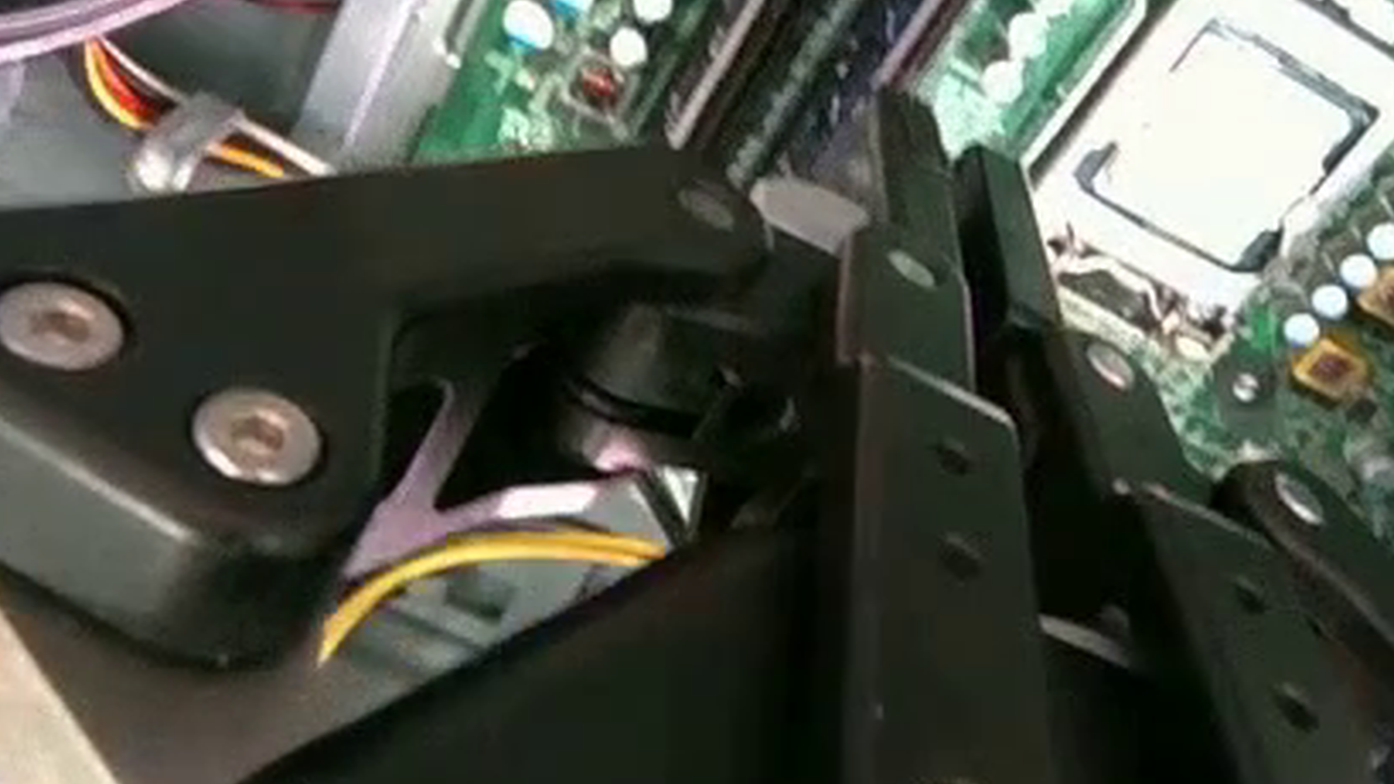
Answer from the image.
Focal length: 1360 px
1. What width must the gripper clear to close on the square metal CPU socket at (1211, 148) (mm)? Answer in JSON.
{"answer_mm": 59}
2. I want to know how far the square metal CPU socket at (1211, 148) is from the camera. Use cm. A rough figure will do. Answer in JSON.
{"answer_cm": 23}
